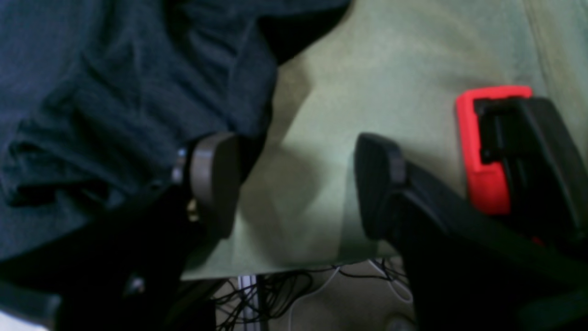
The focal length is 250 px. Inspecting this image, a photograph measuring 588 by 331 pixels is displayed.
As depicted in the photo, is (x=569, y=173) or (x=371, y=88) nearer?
(x=569, y=173)

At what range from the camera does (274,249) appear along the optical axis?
0.12 meters

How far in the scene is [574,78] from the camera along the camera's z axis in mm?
112

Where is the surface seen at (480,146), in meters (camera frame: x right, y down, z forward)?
(0.077, -0.008, 0.103)

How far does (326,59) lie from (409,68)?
3.9 cm

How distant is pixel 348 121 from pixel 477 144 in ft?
0.18

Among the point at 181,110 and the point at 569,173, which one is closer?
the point at 569,173

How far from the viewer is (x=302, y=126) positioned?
12.2 centimetres

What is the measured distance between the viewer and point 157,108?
112 mm

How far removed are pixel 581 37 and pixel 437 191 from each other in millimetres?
123

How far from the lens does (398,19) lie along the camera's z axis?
11.9 cm

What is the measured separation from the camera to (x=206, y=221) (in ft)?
0.28

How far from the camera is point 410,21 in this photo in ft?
0.39

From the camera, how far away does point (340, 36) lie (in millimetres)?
123

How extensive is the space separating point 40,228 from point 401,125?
165mm

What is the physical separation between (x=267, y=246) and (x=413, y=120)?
0.289ft

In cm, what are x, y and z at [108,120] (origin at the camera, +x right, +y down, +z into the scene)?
(-8.3, -2.0, 11.2)

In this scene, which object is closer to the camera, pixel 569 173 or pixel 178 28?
pixel 569 173

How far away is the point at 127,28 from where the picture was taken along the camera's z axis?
4.57 inches

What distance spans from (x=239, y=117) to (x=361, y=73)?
0.203ft

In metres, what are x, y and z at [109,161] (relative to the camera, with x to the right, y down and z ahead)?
(-0.079, -0.002, 0.107)
